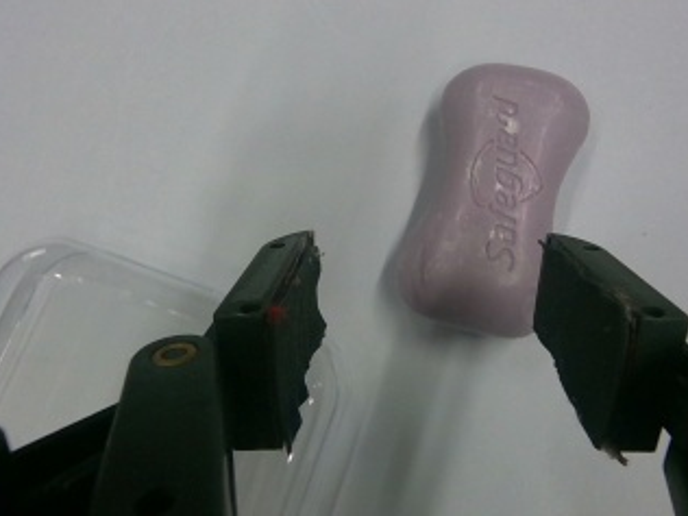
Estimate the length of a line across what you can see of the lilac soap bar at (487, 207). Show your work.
Physical size ~ 8.8 cm
Edge pixels: (455, 322), (528, 67)
Apparent size = sqrt((528 - 455)**2 + (322 - 67)**2) = 265 px
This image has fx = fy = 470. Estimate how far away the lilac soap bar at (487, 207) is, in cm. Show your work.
Distance from the camera = focal length * physical size / apparent size = 470 * 8.8 / 265 = 15.6 cm
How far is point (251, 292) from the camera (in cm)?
8.0
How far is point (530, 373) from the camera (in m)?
0.162
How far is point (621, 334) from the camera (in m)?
0.073
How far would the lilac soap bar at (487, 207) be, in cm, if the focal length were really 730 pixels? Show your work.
Distance from the camera = focal length * physical size / apparent size = 730 * 8.8 / 265 = 24.2 cm
